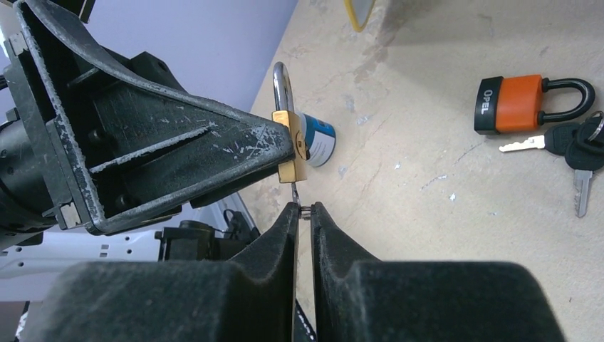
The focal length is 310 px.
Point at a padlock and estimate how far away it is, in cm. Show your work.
Pixel: (508, 113)
Endpoints: (533, 75), (535, 129)
Apparent size = sqrt((535 - 533)^2 + (129 - 75)^2) = 54 px
Physical size: about 4.2 cm
Depth = focal length * physical size / apparent size = 310 * 4.2 / 54 = 24.1 cm
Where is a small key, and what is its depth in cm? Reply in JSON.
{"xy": [554, 140], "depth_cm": 22.2}
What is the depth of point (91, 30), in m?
0.506
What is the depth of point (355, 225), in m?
0.364
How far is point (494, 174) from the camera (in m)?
0.255
